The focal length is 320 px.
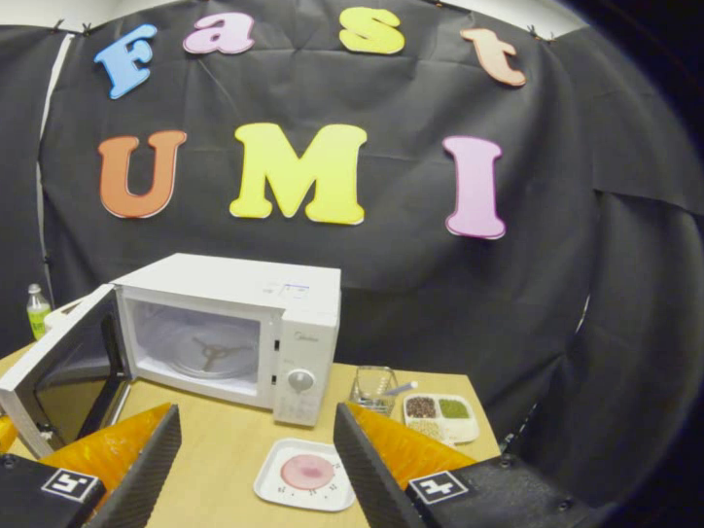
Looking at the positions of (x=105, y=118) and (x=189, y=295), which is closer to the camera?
(x=189, y=295)

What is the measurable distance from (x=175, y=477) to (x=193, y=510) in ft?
0.246

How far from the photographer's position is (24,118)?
493mm

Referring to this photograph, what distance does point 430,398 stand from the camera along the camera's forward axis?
625 millimetres

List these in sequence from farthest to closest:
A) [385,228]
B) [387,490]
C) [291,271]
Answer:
[385,228], [291,271], [387,490]

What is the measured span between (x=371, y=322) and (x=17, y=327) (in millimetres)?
1183

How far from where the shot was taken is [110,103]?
2.284 ft

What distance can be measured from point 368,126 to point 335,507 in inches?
37.45

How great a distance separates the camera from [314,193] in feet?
2.735

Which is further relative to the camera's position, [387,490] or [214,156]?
[214,156]

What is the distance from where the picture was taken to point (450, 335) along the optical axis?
876 millimetres

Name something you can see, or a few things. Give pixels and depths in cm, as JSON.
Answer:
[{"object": "white plate", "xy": [274, 484], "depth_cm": 34.4}]

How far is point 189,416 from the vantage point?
1.481ft

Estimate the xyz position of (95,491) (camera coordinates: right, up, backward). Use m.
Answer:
(-0.060, -0.069, -0.038)

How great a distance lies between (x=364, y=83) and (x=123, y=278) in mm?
864

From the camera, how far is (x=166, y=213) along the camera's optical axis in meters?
0.803

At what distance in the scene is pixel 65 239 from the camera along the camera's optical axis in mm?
769

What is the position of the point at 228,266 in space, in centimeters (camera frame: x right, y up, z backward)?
(-27.5, -0.6, -66.1)
